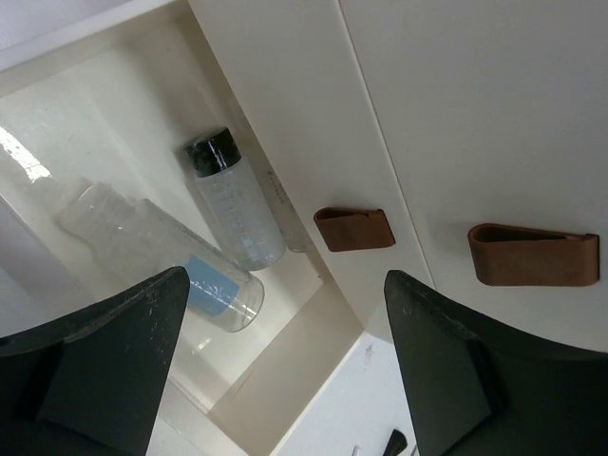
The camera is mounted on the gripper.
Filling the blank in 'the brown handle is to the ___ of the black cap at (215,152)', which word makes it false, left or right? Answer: left
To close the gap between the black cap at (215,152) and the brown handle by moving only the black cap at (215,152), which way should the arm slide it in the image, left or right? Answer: right
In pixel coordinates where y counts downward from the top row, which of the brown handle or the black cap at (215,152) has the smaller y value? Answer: the black cap
